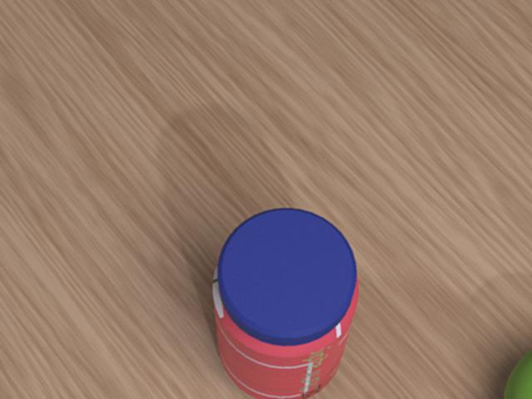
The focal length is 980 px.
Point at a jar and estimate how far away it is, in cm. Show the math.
Position in the image: (284, 302)
Edges: (214, 303), (357, 303)
Apparent size = 357 - 214 = 143 px
Actual size ≈ 6.1 cm
Distance from the camera = focal length × actual size / apparent size = 980 × 6.1 / 143 = 41.8 cm
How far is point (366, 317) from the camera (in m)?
0.50
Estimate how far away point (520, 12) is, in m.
0.59
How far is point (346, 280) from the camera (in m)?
0.40
